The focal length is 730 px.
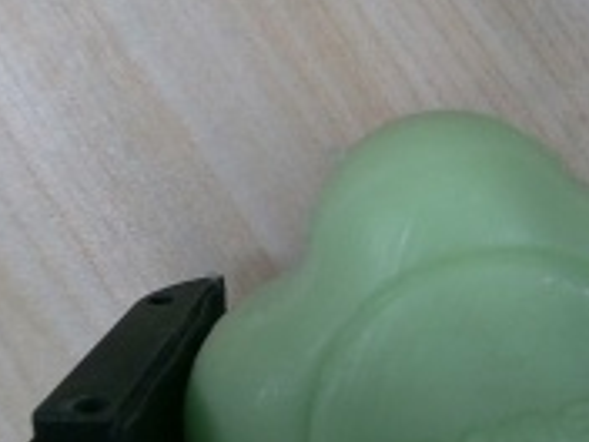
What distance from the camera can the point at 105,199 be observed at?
0.376 ft

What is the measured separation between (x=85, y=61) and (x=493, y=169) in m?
0.073

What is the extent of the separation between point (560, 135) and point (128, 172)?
65 mm

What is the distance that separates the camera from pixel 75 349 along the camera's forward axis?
0.380 feet

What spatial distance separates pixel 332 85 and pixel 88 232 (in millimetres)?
43

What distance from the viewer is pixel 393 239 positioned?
62 millimetres

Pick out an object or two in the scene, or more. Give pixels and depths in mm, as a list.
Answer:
- green flower-shaped soap (490, 413): 59 mm

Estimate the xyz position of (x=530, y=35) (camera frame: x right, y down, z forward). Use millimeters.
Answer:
(35, -27, 105)

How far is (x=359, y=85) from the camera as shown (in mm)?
109

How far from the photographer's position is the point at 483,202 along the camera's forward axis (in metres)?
0.061

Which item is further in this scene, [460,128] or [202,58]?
[202,58]

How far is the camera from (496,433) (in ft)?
0.192

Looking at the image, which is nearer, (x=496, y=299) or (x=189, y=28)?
(x=496, y=299)

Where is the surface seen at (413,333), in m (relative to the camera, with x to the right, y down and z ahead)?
(0.010, 0.009, 0.060)

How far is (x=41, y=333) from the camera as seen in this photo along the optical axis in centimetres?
11.7

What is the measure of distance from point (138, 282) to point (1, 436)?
0.033m

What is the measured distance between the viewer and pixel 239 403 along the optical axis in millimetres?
67
